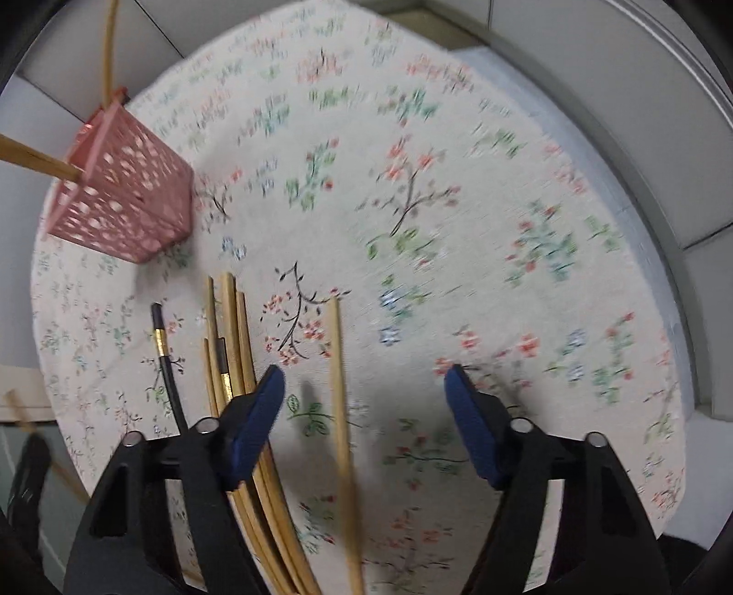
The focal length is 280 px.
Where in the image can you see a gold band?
(164, 353)

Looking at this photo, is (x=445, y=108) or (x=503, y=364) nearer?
(x=503, y=364)

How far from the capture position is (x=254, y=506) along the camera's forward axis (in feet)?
0.417

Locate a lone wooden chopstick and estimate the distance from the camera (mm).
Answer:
[339,403], 133 mm

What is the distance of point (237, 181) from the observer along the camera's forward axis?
0.550 ft

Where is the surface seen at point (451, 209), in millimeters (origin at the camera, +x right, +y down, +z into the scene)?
(44, -47, 139)

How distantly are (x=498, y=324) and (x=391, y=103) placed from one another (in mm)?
155

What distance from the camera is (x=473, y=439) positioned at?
0.080 metres

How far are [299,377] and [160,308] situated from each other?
12.2cm

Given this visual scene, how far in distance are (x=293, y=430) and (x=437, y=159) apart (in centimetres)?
17.0

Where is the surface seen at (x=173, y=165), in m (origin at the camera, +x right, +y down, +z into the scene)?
(-0.141, -0.097, 0.153)

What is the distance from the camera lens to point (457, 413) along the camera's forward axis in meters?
0.096

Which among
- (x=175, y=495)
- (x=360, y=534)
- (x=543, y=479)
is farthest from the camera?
(x=175, y=495)

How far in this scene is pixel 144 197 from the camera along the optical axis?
123 mm

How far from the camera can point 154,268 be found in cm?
17.1

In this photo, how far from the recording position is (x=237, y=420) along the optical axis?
0.077m

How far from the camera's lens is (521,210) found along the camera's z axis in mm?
132

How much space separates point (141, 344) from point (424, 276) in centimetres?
20.7

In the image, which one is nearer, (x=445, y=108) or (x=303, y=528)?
(x=303, y=528)
